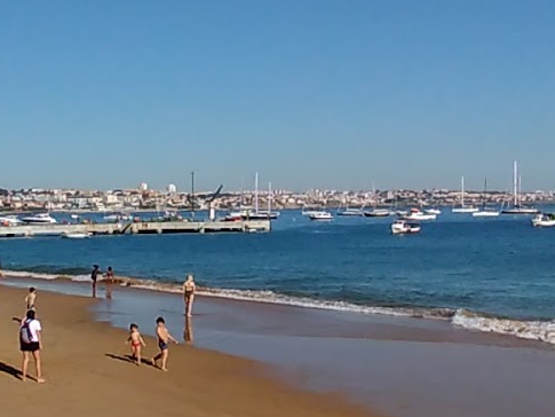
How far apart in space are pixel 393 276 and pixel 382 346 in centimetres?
2693

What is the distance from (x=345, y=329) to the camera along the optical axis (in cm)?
2788

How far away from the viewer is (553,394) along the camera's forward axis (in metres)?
18.2

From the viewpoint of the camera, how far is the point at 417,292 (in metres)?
41.2

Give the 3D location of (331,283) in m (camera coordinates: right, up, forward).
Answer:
(2.48, -3.78, 46.73)

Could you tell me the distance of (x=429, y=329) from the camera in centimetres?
2820

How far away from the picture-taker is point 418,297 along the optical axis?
39.1 metres

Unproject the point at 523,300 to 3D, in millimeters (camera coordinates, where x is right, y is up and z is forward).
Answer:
(9304, -3638, 37645)

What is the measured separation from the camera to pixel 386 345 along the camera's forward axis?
24543mm

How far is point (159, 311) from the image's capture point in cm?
3230

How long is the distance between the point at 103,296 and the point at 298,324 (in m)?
12.2

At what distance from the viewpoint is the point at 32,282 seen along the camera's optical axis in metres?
46.8

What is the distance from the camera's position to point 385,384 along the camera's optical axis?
18971 millimetres

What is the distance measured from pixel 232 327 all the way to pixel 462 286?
61.6 ft

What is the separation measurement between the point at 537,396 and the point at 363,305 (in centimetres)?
1755

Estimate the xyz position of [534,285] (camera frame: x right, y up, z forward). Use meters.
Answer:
(11.58, -3.64, 44.87)
